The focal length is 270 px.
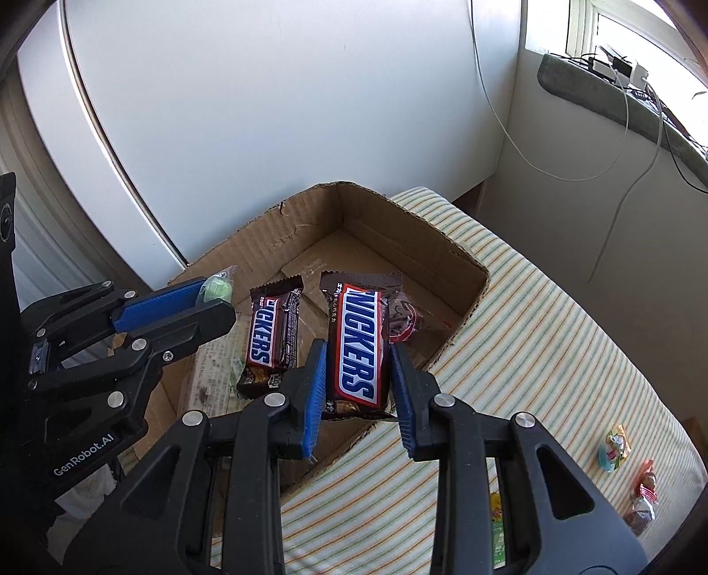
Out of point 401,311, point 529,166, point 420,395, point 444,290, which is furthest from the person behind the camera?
point 529,166

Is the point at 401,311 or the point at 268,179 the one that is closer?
the point at 401,311

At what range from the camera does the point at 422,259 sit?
8.35 inches

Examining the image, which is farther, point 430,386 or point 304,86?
point 304,86

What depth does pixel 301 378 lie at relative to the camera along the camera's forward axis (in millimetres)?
88

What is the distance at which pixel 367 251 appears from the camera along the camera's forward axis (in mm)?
252

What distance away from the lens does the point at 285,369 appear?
0.459ft

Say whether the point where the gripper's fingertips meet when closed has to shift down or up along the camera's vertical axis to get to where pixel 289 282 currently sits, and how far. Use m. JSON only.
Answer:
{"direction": "up", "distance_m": 0.034}

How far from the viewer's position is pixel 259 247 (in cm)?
22.1

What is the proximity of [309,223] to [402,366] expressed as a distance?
0.181 meters

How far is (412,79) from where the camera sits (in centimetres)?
24.4

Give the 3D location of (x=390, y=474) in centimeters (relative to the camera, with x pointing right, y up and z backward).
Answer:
(2.3, -13.0, -14.6)

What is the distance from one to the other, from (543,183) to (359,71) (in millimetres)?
453

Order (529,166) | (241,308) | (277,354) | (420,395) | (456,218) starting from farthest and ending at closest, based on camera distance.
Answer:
(529,166) > (456,218) > (241,308) > (277,354) > (420,395)

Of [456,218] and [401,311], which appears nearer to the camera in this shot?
[401,311]

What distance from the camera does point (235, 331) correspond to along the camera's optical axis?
17.4cm

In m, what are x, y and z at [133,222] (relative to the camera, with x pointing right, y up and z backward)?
(-0.169, 0.043, -0.153)

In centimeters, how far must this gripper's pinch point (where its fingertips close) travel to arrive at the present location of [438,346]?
8.6

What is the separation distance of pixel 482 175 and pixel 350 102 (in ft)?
1.312

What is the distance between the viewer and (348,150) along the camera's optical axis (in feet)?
0.863

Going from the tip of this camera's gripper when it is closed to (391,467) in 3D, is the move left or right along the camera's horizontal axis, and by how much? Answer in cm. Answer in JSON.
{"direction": "right", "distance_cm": 2.2}

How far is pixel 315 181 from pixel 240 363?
0.189 m

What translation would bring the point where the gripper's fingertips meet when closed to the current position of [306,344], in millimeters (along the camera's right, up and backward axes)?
(-39, -14, -74)

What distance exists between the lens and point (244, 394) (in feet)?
0.451

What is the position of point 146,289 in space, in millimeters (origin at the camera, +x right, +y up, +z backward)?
(-187, -10, -190)

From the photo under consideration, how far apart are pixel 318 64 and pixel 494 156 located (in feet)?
1.502

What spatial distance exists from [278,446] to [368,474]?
0.123 meters
